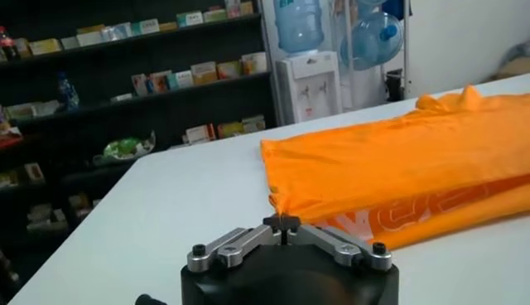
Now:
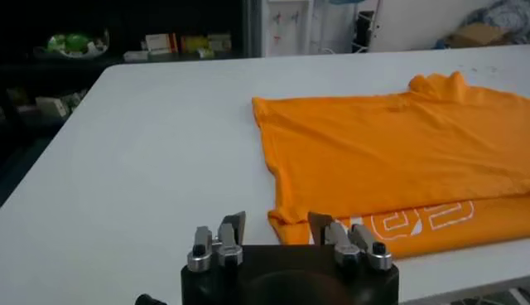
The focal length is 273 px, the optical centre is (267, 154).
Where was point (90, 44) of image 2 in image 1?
[139, 145]
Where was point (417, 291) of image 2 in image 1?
out of view
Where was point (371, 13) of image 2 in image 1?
[399, 71]
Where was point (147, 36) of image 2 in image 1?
[188, 130]
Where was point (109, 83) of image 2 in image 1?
[137, 172]
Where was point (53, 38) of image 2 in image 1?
[108, 146]
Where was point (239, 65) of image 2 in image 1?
[270, 134]
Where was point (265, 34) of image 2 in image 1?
[296, 108]
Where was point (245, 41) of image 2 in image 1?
[277, 118]
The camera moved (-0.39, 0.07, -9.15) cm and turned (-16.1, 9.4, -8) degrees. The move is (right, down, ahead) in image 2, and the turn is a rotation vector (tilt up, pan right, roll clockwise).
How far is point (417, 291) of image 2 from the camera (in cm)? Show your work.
Match in image 1: out of view, so can't triangulate
Depth ≈ 24.0 cm
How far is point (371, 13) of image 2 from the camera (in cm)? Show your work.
Match in image 1: (399, 71)
Lens distortion: small
Corrected for the turn = (399, 71) rotated by (16.1, -9.4, 8) degrees = (376, 5)
Disparity in y = 5 - 13 = -8 px, too small to triangulate
Depth ≈ 186.7 cm
